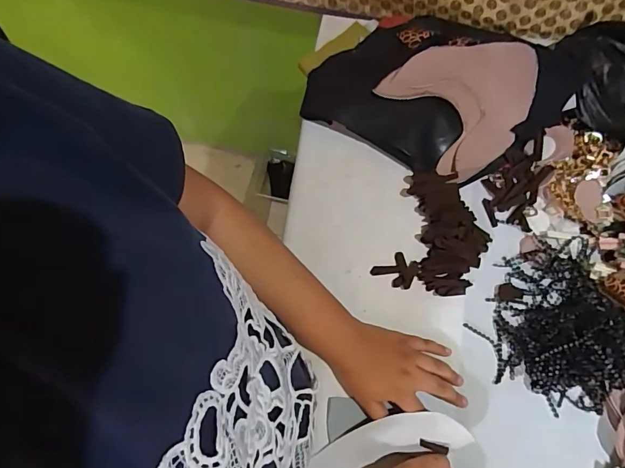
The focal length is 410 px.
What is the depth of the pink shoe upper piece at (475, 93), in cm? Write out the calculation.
Opposite edges: (374, 92), (537, 58)
True size ~ 21.0 cm
Size in pixels = sqrt((537 - 374)**2 + (92 - 58)**2) = 167 px
Depth = focal length * true size / size in pixels = 410 * 21.0 / 167 = 51.6 cm
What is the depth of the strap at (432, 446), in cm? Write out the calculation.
Opposite edges: (419, 443), (449, 451)
True size ~ 3.2 cm
Size in pixels = sqrt((449 - 419)**2 + (451 - 443)**2) = 31 px
Depth = focal length * true size / size in pixels = 410 * 3.2 / 31 = 42.3 cm
